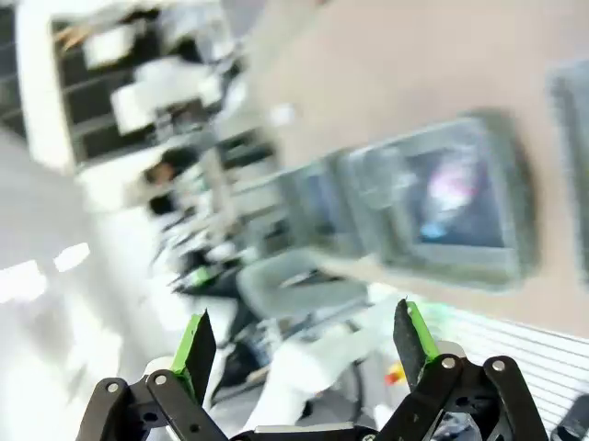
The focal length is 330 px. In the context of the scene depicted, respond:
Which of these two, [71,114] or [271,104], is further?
[71,114]

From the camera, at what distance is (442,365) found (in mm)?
95

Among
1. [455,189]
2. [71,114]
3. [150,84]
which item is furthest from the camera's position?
[71,114]

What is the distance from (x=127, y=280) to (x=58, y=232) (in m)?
2.40

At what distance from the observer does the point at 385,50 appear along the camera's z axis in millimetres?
480

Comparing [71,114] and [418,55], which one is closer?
[418,55]

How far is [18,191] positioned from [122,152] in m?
3.36

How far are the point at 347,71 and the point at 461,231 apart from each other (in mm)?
356

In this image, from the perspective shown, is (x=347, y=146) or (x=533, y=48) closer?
(x=533, y=48)

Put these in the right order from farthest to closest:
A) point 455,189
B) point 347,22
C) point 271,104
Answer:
point 271,104, point 347,22, point 455,189

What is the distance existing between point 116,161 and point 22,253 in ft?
12.67

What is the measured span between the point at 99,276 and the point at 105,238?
107.8cm

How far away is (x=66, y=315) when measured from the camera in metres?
2.97

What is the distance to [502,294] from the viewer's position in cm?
35.5

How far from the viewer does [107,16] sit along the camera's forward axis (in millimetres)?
3872

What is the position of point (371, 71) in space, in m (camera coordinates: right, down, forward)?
(0.134, -0.269, 0.529)

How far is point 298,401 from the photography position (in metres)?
0.80

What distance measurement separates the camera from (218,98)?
173.6cm

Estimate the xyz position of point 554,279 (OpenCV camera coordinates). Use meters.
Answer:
(0.346, 0.070, 0.348)

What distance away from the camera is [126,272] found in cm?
587.7

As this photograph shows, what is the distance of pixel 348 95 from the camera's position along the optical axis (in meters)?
0.61

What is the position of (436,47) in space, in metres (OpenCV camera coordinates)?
(0.199, -0.251, 0.393)

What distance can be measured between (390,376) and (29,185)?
414.5 cm
